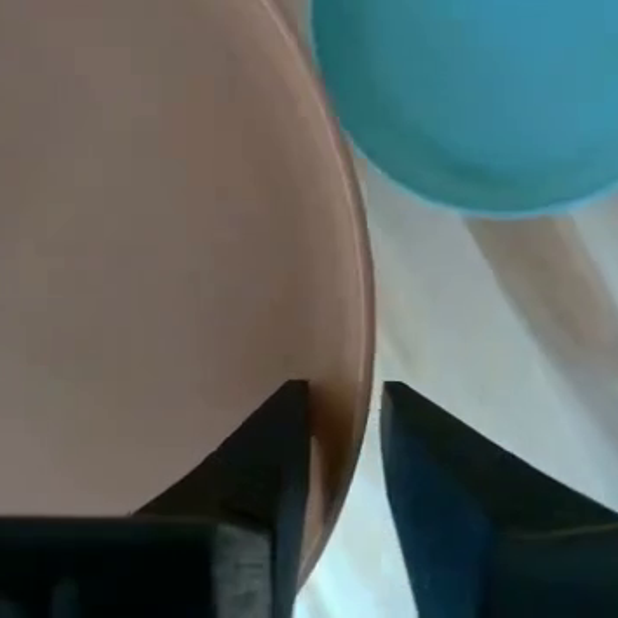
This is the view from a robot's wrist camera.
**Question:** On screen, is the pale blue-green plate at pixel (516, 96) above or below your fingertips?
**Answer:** above

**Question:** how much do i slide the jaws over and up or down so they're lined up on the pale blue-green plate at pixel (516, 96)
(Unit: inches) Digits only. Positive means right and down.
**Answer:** [+3.4, -2.3]

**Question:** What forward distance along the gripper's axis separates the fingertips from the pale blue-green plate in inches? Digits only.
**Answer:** 6.9

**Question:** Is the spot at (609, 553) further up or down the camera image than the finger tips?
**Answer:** down

